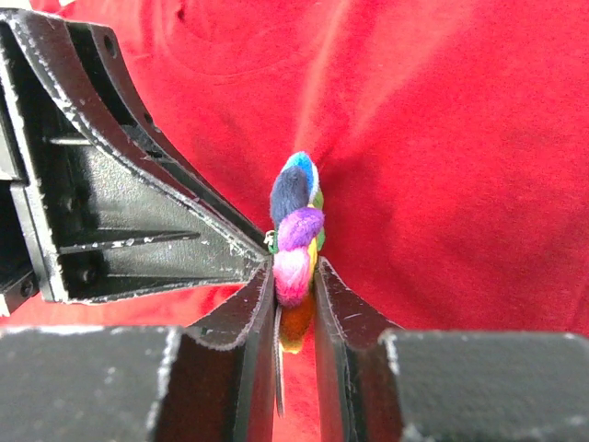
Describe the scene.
A dark gripper holds a small, twisted, multicoloured soft item between its fingers. Red fabric fills the background, and a black angular part with worn edges reaches in from the left.
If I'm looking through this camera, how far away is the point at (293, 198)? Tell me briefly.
Its depth is about 109 millimeters.
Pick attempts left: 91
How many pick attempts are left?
91 attempts
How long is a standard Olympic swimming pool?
A standard Olympic swimming pool is 50 metres long.
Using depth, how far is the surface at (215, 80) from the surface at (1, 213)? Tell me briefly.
approx 125 millimeters
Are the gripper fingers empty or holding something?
Holding something
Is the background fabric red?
Yes, it's red
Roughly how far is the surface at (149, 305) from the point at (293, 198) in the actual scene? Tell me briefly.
Best guess: 149 millimeters.
